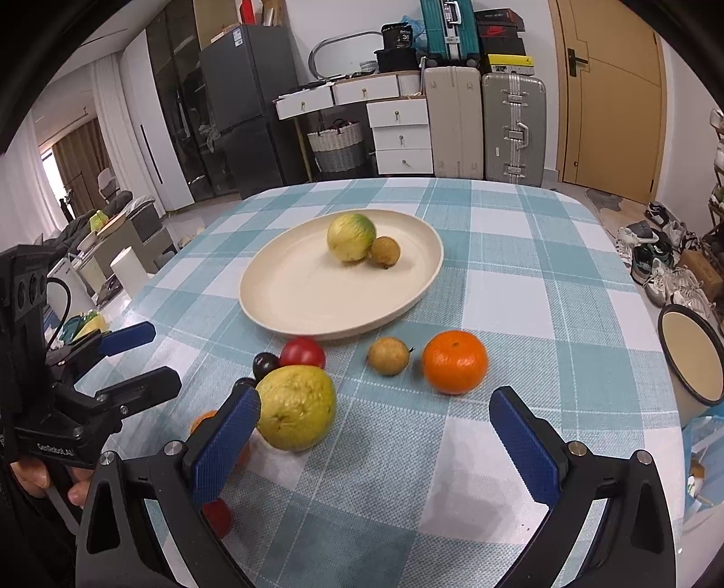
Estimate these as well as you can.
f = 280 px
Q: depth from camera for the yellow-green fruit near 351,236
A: Relative to the camera, the yellow-green fruit near 351,236 sits at a depth of 27.0 cm.
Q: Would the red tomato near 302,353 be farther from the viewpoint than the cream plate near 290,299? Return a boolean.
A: false
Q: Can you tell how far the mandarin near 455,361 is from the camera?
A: Along the camera's viewing axis, the mandarin near 455,361 is 16.3 cm out.
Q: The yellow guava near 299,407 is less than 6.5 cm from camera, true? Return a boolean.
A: false
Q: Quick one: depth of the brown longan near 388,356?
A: The distance between the lens and the brown longan near 388,356 is 18.7 cm.
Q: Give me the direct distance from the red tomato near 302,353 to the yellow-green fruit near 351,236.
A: From the red tomato near 302,353 to the yellow-green fruit near 351,236 it is 13.4 cm.
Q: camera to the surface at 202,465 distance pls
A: The surface at 202,465 appears at a camera distance of 5.9 cm.
